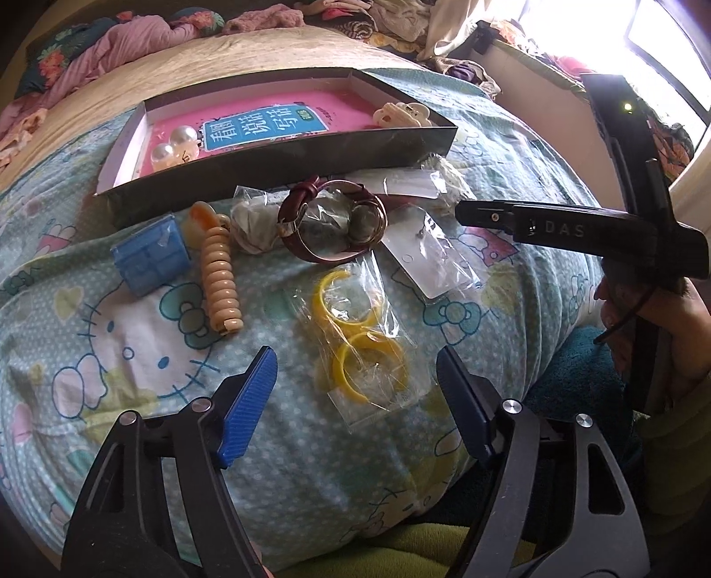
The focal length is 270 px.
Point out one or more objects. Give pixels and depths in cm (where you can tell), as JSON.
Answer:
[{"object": "blue case", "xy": [148, 255], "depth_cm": 11.3}, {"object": "pearl clip", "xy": [176, 145], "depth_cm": 15.5}, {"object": "dark box", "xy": [284, 153], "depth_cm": 16.1}, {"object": "blanket", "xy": [133, 337], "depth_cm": 11.1}, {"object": "maroon watch", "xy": [331, 222], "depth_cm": 16.3}, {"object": "bagged yellow rings", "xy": [362, 342]}]

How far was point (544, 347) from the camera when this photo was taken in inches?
6.74

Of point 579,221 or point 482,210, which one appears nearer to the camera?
point 579,221

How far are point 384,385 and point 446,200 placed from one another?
5.49 inches

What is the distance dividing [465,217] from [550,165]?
33.5 cm

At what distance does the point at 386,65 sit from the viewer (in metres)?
0.51

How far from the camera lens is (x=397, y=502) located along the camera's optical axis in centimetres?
11.5

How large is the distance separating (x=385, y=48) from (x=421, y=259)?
68.58 inches

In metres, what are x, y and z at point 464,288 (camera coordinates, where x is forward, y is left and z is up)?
(0.167, -0.071, -0.003)

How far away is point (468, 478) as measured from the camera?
0.14 metres

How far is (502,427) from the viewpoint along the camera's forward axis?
0.208 ft

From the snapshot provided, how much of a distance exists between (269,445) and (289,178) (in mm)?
168

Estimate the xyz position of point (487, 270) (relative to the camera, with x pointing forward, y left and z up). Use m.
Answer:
(0.181, -0.095, 0.010)

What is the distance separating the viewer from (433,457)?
124 mm

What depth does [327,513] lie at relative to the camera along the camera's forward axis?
101 millimetres

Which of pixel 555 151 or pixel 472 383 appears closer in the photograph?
pixel 472 383

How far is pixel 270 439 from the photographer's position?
10.7 cm

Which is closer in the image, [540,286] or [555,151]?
[540,286]
